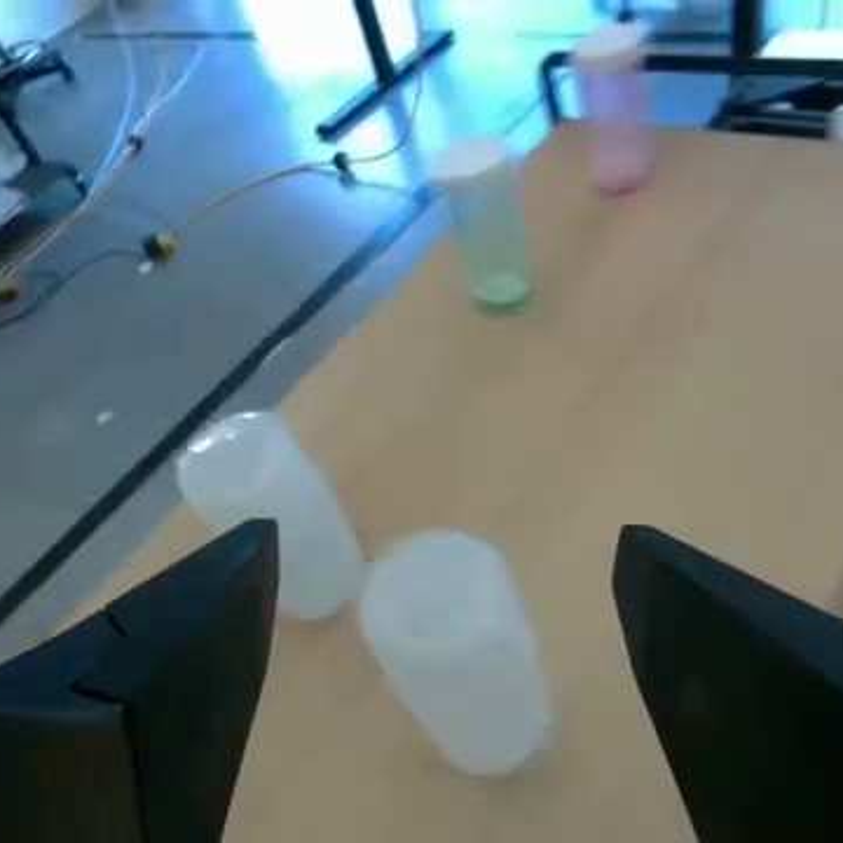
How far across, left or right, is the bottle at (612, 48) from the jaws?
Right: 7.6 cm
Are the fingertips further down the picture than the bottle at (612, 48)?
Yes
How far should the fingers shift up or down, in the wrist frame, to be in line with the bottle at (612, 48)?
Up: 9.3 cm
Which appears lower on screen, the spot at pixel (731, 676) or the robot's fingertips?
The spot at pixel (731, 676)
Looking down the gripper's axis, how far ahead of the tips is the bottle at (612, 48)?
21.8 cm
